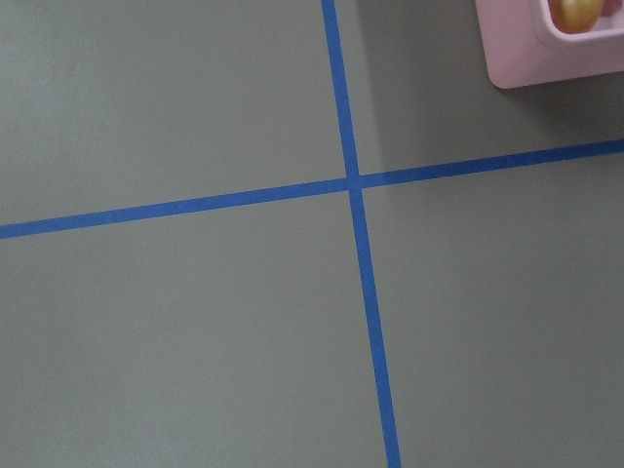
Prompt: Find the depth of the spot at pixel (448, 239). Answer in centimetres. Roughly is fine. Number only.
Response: 34

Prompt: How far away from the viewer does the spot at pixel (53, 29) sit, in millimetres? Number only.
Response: 348

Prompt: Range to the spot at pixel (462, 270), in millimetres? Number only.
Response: 341

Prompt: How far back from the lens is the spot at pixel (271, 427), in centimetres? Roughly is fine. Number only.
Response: 34

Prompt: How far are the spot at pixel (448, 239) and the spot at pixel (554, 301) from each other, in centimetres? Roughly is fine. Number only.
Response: 9

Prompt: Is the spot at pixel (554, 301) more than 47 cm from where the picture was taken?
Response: No.

